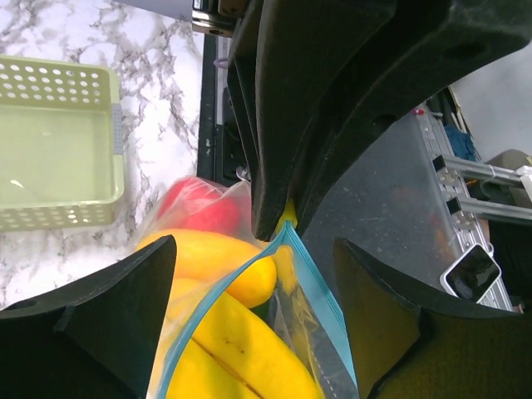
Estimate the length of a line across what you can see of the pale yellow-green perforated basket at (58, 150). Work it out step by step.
True span ≈ 21.5 cm
Opposite edges: (62, 62), (62, 227)
Span in pixels = 227 - 62 = 165 px
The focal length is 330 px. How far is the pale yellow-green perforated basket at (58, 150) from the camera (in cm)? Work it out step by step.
Depth = focal length * true span / span in pixels = 330 * 21.5 / 165 = 43.0 cm
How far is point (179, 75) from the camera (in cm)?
59.8
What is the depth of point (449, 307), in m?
0.071
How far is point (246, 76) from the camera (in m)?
0.124
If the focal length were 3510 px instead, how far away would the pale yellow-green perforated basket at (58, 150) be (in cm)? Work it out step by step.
Depth = focal length * true span / span in pixels = 3510 * 21.5 / 165 = 457.4 cm
